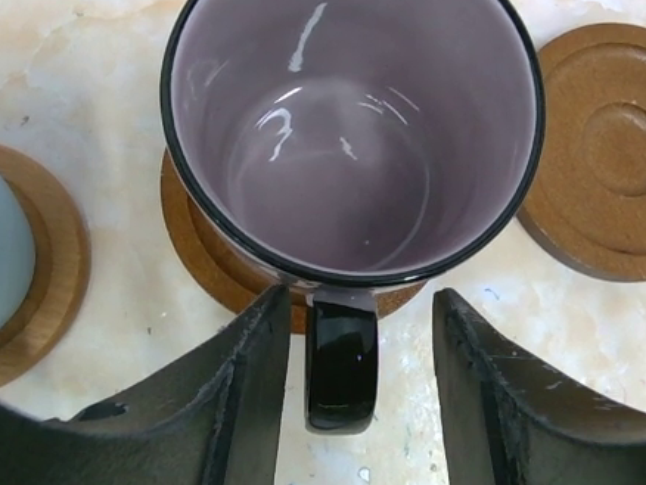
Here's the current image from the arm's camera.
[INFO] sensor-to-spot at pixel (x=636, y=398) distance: 221mm
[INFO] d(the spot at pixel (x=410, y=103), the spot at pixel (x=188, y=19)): 79mm
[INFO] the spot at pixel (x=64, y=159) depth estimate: 217mm
